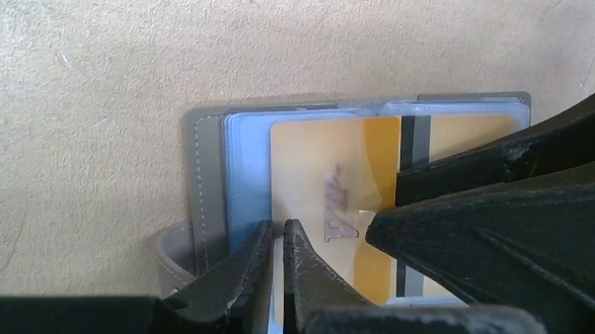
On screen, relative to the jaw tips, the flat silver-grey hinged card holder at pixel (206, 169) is higher.
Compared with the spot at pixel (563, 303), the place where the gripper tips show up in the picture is higher.
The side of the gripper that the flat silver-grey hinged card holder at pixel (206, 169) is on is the left.
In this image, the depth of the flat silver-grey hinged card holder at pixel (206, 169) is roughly 14.2 cm.
